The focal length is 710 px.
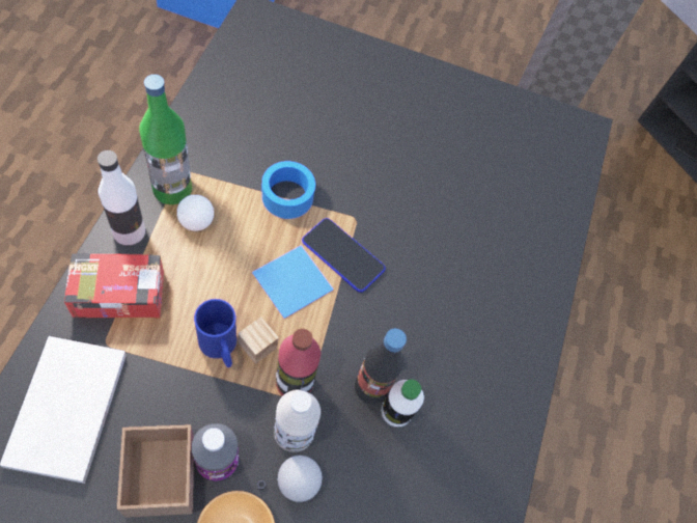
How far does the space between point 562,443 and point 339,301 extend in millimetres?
1162

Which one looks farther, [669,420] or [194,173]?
[669,420]

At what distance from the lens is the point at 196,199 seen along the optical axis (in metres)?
1.284

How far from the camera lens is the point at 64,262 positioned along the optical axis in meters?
2.204

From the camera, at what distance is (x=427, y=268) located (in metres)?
1.354

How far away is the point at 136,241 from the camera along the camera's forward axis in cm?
129.6

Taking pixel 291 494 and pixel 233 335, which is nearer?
pixel 291 494

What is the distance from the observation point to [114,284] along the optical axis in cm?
118.9

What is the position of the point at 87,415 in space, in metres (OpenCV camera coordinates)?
(-0.420, 0.248, 1.126)

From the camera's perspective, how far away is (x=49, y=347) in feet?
3.837

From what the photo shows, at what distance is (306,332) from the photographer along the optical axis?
1.038 m

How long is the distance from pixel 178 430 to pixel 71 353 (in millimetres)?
243

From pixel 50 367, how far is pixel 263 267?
0.404 meters

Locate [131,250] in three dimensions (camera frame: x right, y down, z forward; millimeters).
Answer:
(-401, -20, 1293)

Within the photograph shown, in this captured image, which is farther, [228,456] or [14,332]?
[14,332]

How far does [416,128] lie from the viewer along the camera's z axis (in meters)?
1.509

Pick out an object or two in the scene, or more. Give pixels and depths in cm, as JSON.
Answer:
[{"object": "phone", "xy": [343, 254], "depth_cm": 133.4}, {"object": "bin", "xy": [156, 471], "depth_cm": 111.6}, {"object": "ball", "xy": [300, 478], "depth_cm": 107.6}, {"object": "bottle", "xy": [216, 452], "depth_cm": 101.9}]

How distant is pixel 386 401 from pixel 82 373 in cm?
50.5
